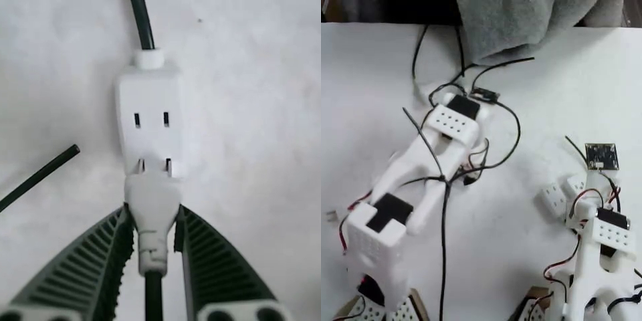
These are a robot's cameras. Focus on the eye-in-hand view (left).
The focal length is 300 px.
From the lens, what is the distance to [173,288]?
0.213 m

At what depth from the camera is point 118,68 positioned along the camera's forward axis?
13.8 cm

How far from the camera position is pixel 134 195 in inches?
4.79

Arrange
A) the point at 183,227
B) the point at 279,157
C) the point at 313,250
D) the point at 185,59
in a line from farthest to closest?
the point at 313,250, the point at 279,157, the point at 185,59, the point at 183,227

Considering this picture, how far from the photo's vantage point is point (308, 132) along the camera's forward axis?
0.502 feet

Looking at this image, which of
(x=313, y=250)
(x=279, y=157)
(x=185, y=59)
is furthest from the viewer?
(x=313, y=250)

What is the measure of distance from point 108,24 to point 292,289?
0.203m

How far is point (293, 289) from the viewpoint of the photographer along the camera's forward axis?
21.0cm

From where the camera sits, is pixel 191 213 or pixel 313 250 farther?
pixel 313 250

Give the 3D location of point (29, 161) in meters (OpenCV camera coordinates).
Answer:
(-0.071, 0.001, 0.164)

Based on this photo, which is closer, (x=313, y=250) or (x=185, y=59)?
(x=185, y=59)

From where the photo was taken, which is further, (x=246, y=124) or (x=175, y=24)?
(x=246, y=124)

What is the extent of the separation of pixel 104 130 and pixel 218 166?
6.4 cm

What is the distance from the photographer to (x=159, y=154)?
5.58 inches

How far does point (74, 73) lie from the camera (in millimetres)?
140

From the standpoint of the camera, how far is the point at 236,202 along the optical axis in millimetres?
176

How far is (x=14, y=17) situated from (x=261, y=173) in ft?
0.460

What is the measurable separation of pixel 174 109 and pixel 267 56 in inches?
1.88

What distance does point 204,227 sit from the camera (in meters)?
0.113

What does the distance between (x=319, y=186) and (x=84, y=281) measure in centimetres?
13.8

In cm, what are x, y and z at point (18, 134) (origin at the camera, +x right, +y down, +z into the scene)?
(-7.4, -1.3, 15.6)

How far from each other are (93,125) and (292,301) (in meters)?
0.186

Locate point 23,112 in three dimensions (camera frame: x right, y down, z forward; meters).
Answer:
(-0.068, -0.024, 0.150)
